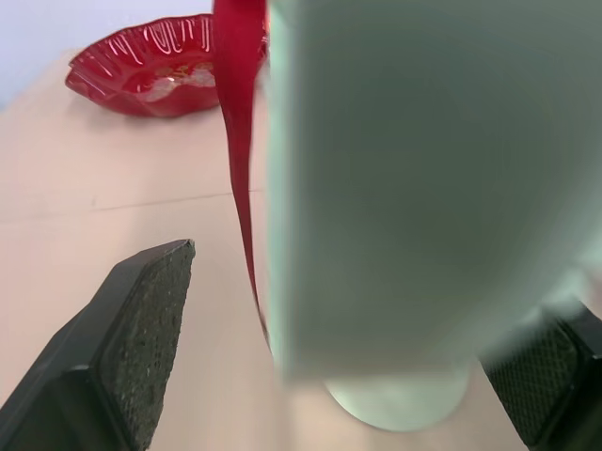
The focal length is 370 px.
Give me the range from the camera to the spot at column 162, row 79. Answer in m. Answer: About 0.459m
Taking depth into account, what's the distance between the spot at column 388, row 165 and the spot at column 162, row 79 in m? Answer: About 0.474m
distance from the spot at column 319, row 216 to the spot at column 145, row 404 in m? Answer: About 0.047m
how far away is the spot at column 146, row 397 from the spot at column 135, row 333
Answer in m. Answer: About 0.013m
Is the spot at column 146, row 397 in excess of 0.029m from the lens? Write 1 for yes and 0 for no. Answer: 1
